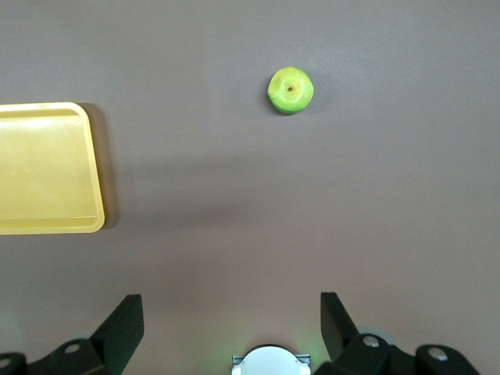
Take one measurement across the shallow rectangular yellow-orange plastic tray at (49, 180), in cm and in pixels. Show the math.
Physical span ≈ 26.8 cm
Edges: (48, 103), (52, 233)
Span in the image = √((52 - 48)² + (233 - 103)²) = 130 px
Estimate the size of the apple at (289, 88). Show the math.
Physical span ≈ 7.7 cm
Edges: (280, 70), (301, 110)
Span in the image = √((301 - 280)² + (110 - 70)²) = 45 px
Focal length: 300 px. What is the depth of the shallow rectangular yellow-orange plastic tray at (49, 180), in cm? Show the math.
Distance = focal length · physical span / span in the image = 300 · 26.8 / 130 = 61.8 cm
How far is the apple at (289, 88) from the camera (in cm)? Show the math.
Distance = focal length · physical span / span in the image = 300 · 7.7 / 45 = 51.3 cm
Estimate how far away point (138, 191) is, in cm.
63.3
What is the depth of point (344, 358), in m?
0.098
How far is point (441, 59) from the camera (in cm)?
54.4
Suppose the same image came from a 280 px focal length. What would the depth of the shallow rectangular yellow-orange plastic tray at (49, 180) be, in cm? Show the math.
Distance = focal length · physical span / span in the image = 280 · 26.8 / 130 = 57.7 cm
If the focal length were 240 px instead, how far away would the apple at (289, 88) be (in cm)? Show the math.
Distance = focal length · physical span / span in the image = 240 · 7.7 / 45 = 41.1 cm
